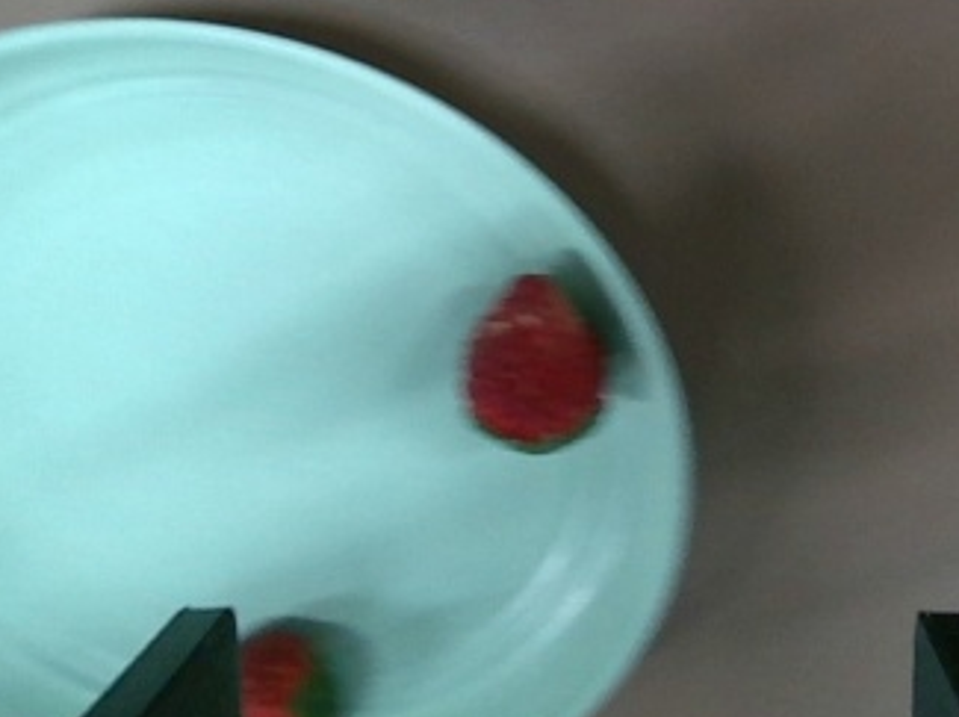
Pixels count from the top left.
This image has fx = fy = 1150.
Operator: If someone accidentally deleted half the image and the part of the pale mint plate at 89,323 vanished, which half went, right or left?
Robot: Left.
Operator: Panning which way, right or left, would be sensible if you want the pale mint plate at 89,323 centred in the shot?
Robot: Left.
